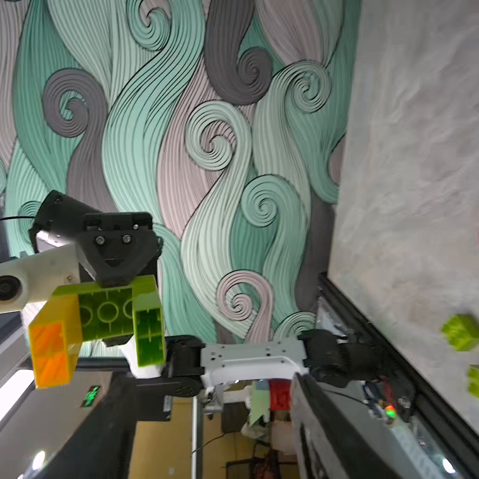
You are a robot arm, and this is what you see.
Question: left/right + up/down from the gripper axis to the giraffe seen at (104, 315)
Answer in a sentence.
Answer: Move 6.5 centimetres to the left and 2.7 centimetres down.

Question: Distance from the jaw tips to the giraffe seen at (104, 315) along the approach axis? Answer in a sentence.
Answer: I'd say 6.5 centimetres.

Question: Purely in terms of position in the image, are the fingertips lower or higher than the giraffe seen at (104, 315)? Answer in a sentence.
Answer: The fingertips are lower in the image.

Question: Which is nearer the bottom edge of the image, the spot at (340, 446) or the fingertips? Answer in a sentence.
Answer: The spot at (340, 446) is closer to the bottom edge than the fingertips.

